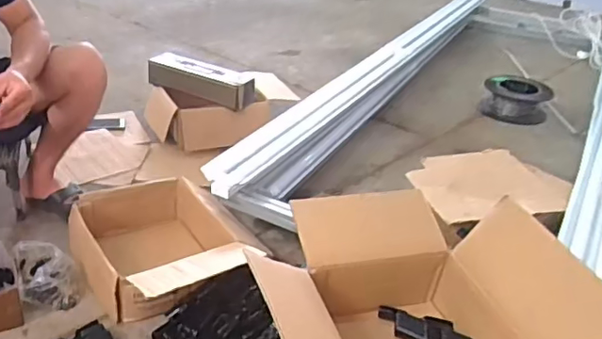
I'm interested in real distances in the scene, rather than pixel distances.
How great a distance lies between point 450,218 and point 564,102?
135.7 centimetres

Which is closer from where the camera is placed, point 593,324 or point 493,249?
point 593,324

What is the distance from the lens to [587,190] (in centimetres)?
145.2

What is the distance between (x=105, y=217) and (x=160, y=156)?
1.488ft

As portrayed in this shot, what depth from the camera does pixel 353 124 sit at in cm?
187.6

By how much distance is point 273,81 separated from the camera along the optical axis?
2.18 metres

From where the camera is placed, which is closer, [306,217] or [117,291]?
[306,217]

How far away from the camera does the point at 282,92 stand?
216.8 centimetres

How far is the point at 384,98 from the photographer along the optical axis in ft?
6.87

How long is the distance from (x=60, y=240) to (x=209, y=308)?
548 millimetres

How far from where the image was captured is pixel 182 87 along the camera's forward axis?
72.02 inches

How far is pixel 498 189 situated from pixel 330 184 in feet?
1.49

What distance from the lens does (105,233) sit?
1375 mm

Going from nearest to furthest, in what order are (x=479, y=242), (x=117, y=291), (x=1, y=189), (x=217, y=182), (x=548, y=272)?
(x=548, y=272), (x=479, y=242), (x=117, y=291), (x=217, y=182), (x=1, y=189)

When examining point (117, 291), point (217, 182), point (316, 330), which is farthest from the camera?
point (217, 182)

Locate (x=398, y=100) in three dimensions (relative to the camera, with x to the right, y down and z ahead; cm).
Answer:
(34.9, -25.6, 228.6)

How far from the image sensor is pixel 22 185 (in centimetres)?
142.5

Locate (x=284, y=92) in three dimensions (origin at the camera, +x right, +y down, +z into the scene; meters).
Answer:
(-0.073, -0.281, 2.166)

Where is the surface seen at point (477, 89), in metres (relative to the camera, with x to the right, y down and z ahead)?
(0.661, -0.302, 2.403)

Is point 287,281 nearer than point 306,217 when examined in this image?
Yes

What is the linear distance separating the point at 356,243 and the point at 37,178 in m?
0.88

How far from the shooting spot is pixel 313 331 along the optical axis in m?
0.80

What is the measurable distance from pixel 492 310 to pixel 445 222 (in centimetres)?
44.2
